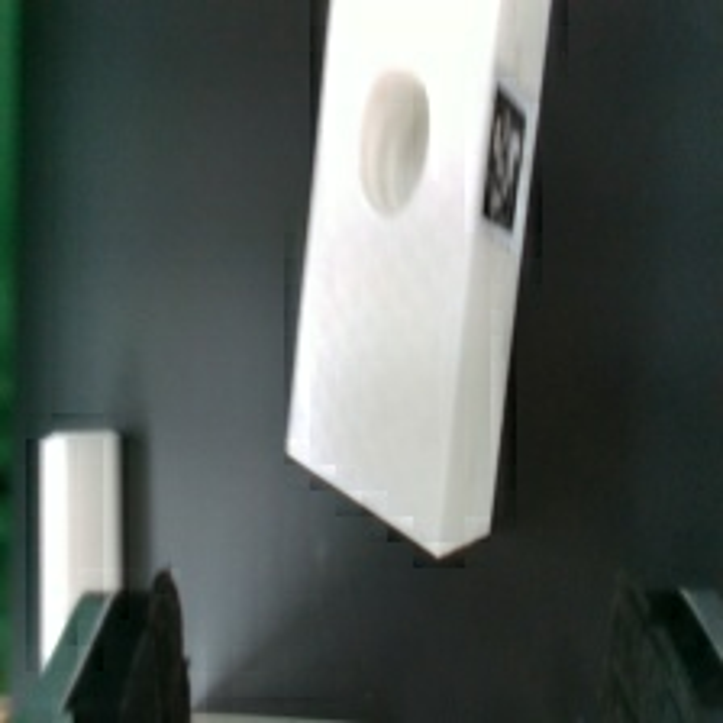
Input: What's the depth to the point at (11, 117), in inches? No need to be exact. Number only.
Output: 17
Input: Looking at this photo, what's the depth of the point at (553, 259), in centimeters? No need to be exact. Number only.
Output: 15
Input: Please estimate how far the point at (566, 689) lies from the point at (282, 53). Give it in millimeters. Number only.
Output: 173
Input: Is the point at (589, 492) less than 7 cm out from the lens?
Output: no
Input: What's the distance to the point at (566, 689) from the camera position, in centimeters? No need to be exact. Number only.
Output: 14
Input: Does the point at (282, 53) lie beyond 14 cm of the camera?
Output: yes
